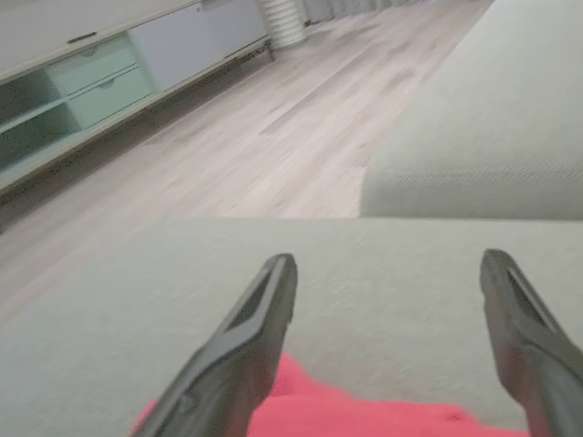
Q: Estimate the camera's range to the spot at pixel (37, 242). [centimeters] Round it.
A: Approx. 177 cm.
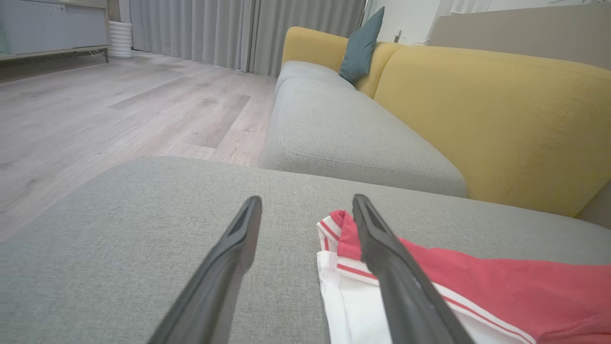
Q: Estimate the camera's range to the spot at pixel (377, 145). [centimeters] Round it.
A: Approx. 63 cm.
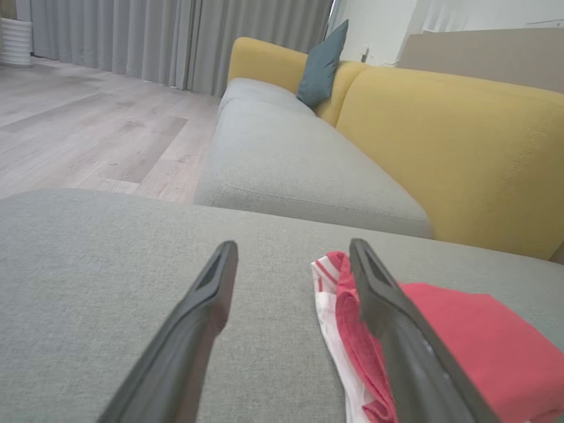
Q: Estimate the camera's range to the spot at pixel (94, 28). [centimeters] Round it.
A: Approx. 301 cm.
